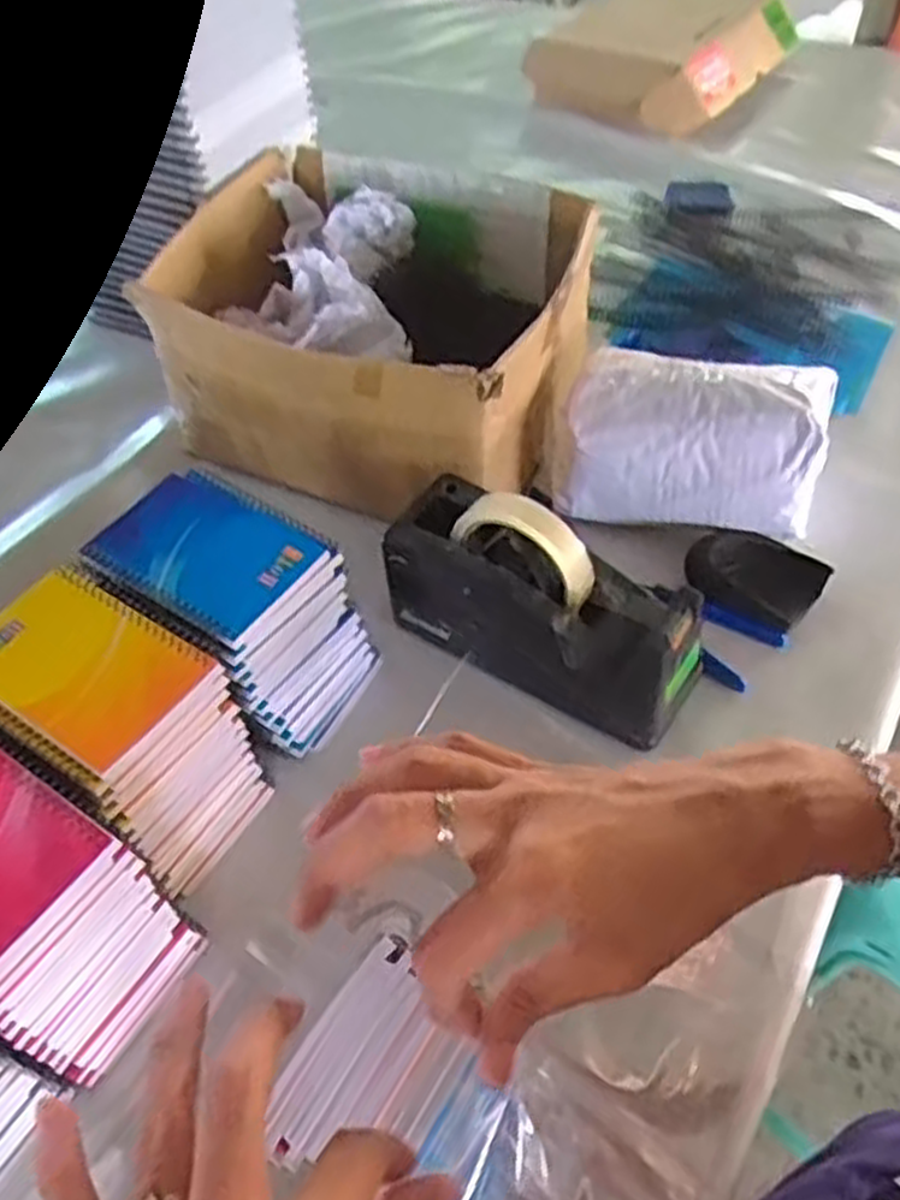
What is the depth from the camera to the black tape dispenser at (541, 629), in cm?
59.5
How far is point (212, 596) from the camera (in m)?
0.54
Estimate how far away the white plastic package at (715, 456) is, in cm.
68.3
